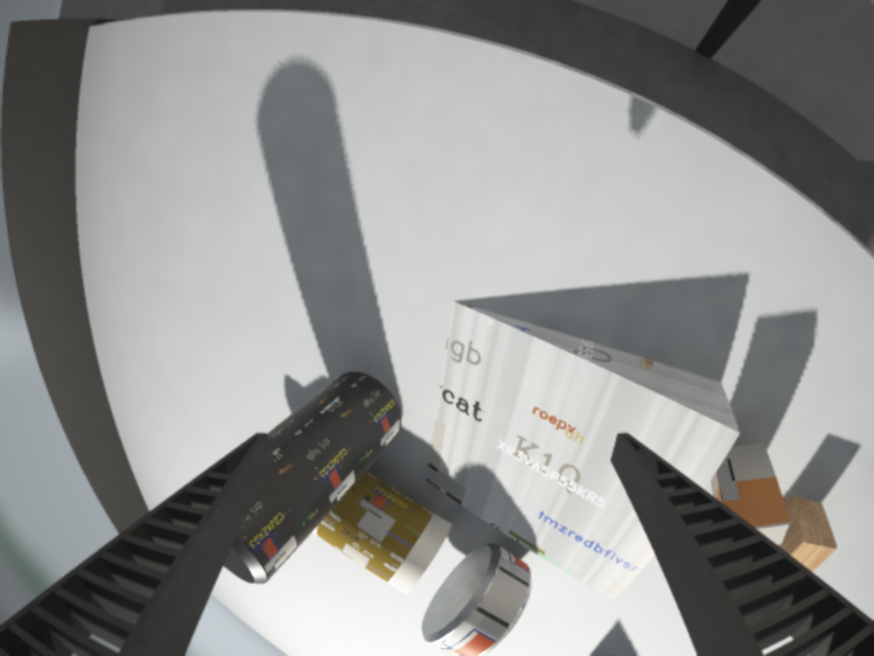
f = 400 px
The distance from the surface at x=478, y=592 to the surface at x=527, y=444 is 9.9 centimetres.
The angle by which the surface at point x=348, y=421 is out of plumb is 0°.
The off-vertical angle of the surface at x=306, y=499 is 0°.
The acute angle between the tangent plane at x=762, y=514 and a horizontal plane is 90°.
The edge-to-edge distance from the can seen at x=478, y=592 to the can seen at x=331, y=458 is 9.7 centimetres.
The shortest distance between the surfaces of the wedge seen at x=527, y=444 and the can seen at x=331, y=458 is 2.0 centimetres.
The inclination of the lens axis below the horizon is 57°.
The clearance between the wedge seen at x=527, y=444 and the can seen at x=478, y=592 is 1.6 centimetres.
